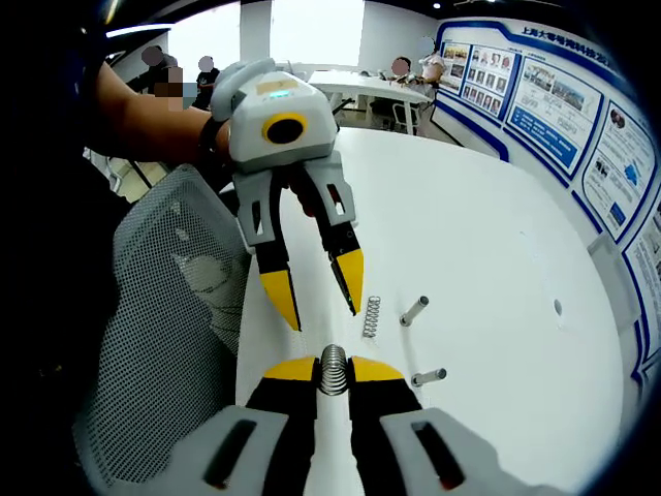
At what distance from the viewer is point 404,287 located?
287mm

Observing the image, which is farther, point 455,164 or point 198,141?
point 455,164

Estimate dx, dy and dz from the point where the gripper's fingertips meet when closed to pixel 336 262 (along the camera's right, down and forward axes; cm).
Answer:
(-0.3, -5.6, 3.1)

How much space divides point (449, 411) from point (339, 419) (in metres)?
0.133

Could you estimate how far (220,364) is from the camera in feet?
0.712

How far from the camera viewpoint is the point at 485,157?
0.680 m

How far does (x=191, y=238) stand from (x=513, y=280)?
1.714 feet

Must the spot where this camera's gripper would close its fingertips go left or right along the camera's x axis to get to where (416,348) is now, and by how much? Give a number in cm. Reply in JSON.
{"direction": "right", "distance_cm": 9.6}

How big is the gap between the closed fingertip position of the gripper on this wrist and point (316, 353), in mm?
113

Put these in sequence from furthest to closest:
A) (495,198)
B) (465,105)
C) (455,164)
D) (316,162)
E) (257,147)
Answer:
1. (465,105)
2. (455,164)
3. (495,198)
4. (316,162)
5. (257,147)

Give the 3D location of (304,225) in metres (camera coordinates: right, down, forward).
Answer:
(-0.049, -0.047, 0.346)

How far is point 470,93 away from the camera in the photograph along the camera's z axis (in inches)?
83.29

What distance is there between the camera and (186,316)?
19.7 centimetres

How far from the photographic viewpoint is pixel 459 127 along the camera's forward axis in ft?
8.629

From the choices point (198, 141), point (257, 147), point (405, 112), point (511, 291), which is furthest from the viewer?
point (405, 112)

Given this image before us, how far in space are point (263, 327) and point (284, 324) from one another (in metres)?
0.025

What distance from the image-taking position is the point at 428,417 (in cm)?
4.8

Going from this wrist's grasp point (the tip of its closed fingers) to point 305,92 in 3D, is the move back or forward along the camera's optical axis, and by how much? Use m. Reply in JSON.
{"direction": "back", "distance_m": 0.025}

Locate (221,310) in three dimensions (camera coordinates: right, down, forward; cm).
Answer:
(-14.8, 7.3, 25.1)

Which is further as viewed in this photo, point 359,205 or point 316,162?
point 359,205

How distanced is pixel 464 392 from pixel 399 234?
0.263 meters

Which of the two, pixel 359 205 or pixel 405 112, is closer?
pixel 359 205

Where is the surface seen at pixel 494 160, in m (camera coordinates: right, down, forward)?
(0.680, -0.402, 0.679)

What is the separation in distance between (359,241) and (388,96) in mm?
1973

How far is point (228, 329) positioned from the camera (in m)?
0.253

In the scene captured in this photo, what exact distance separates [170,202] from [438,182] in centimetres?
53.7

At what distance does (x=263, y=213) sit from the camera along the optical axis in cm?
15.2
